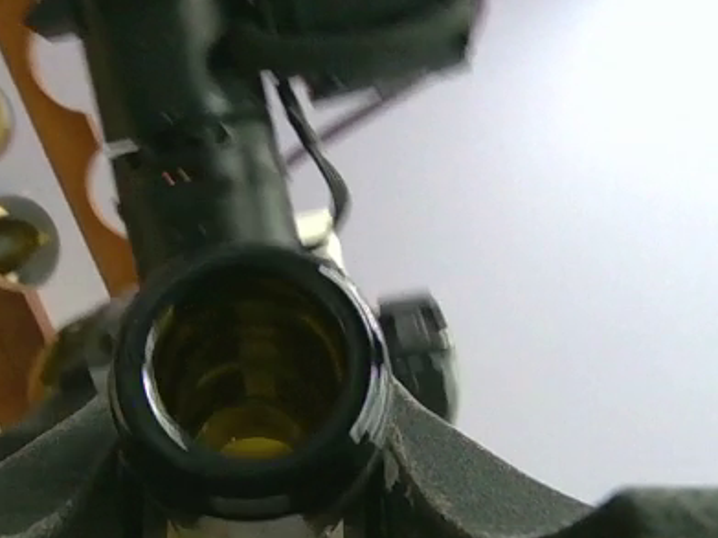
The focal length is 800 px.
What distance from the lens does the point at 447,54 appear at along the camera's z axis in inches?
10.02

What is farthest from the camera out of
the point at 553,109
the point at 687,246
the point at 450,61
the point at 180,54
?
the point at 553,109

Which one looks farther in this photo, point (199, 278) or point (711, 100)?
point (711, 100)

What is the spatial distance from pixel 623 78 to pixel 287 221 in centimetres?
69.3

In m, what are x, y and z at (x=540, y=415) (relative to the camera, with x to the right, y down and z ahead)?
(0.162, 0.133, 0.747)

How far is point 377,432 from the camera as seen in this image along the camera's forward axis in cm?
9.0

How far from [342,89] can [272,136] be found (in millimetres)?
28

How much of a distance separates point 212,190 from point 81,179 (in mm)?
316

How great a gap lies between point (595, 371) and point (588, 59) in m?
0.339

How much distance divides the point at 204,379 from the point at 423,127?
784 mm

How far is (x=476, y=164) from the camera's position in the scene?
2.783 feet

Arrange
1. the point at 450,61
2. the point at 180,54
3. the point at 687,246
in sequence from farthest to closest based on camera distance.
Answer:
the point at 687,246 > the point at 450,61 > the point at 180,54

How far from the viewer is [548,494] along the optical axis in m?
0.079

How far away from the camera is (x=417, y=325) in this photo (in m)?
0.245

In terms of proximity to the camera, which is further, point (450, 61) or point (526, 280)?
point (526, 280)

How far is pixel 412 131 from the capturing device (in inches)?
34.17

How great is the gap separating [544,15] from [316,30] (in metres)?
0.725

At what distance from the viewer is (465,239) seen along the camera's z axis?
0.819m

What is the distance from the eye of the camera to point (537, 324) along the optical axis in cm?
77.8

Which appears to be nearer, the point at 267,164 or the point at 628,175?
the point at 267,164

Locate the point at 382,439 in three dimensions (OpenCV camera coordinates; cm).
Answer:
(0.2, 2.0, 9.3)

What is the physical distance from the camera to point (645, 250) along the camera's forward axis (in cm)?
79.3

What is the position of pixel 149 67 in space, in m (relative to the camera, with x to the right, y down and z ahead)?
(-0.064, -0.061, 0.236)
